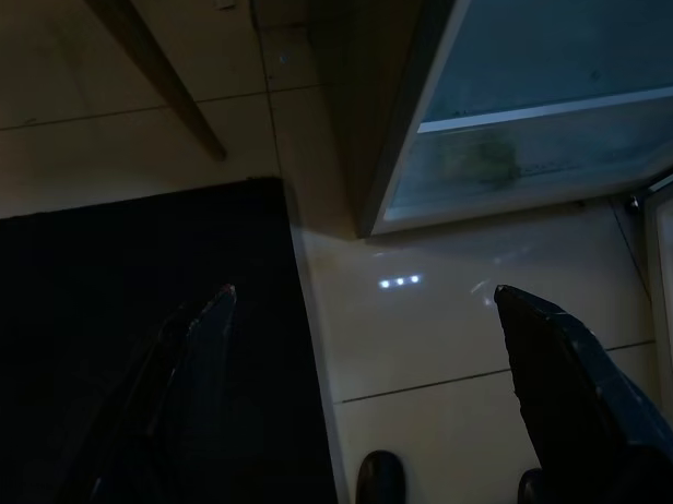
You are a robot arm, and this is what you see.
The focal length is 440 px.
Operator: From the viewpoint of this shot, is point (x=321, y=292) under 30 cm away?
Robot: no
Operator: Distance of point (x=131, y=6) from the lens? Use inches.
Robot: 18.1 in
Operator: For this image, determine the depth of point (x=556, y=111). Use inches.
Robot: 17.6 in
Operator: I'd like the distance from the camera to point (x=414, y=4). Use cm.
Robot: 28.8 cm
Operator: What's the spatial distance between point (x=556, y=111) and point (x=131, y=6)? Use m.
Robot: 0.462 m
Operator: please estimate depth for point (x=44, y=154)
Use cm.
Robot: 81.1 cm
